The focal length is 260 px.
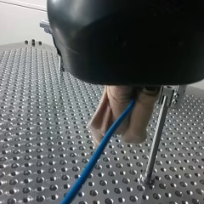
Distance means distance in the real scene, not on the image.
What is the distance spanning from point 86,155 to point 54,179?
58 mm

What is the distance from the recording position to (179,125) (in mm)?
452

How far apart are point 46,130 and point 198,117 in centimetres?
28.4

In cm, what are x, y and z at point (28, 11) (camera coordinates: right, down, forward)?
(-39.6, -48.8, 143.5)

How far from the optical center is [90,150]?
1.166 ft

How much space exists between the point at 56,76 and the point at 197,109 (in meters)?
0.322

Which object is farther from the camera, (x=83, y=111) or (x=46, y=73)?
(x=46, y=73)

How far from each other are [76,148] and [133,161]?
0.082 m

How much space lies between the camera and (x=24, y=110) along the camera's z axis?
1.446 ft

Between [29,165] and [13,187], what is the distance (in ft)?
0.134

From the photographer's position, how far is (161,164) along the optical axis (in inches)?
13.62

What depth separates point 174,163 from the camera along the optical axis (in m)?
0.346

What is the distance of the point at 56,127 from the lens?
15.89 inches

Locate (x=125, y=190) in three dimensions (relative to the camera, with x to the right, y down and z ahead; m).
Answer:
(0.027, 0.101, 0.293)

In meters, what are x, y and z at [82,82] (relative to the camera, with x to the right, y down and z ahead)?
(-0.045, -0.043, 0.582)

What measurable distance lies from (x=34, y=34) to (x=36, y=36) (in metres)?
0.014

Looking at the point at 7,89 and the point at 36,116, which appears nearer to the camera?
the point at 36,116

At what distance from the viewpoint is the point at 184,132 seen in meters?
0.428

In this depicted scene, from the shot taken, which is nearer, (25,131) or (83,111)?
(25,131)

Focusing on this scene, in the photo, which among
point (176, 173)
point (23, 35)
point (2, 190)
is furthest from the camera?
point (23, 35)

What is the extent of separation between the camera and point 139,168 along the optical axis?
12.95 inches

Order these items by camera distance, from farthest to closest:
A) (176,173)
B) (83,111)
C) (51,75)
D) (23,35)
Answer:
(23,35) > (51,75) > (83,111) > (176,173)

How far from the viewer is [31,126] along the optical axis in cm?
39.8
